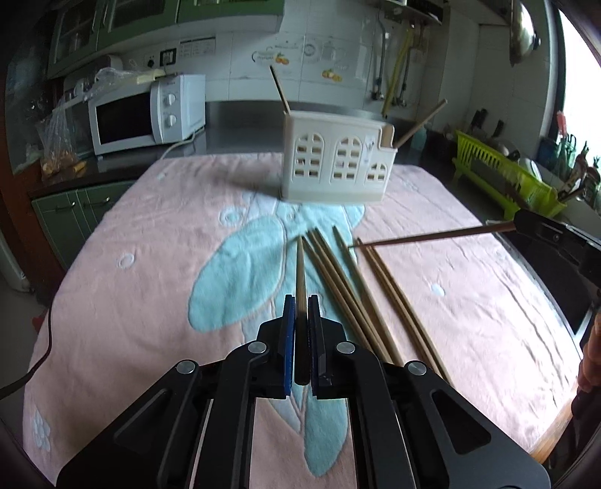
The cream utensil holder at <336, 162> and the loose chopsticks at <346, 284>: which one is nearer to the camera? the loose chopsticks
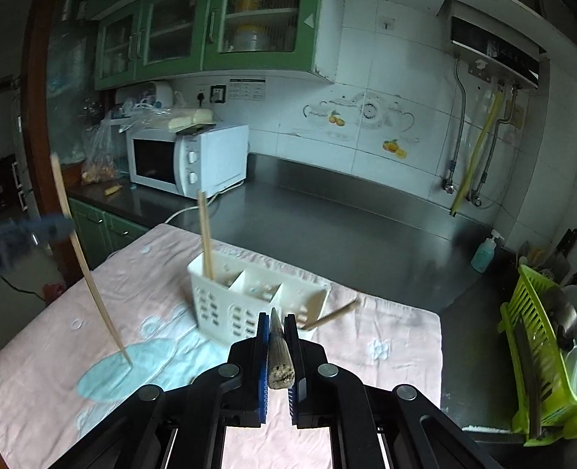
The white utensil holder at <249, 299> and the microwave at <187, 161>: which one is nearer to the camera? the white utensil holder
